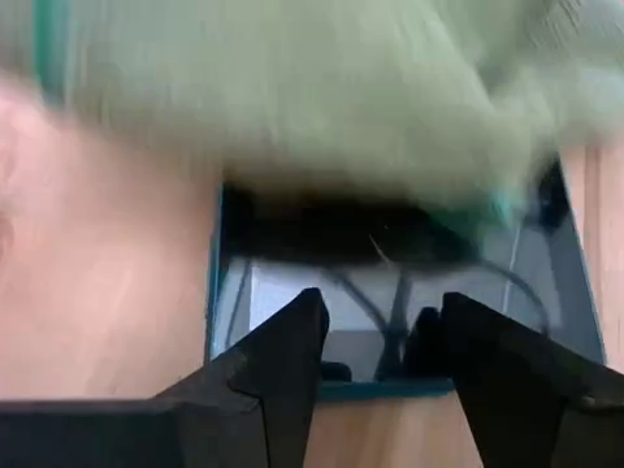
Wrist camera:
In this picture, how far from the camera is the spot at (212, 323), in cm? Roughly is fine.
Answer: Somewhere near 11 cm.
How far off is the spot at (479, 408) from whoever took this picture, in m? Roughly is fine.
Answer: Roughly 0.08 m.
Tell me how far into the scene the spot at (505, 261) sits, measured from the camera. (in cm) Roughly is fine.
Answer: Its depth is about 12 cm.
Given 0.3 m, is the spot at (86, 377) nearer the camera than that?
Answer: yes
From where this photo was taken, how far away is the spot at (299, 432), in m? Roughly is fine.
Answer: About 0.08 m from the camera.
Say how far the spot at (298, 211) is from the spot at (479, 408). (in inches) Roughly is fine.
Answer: approx 3 in
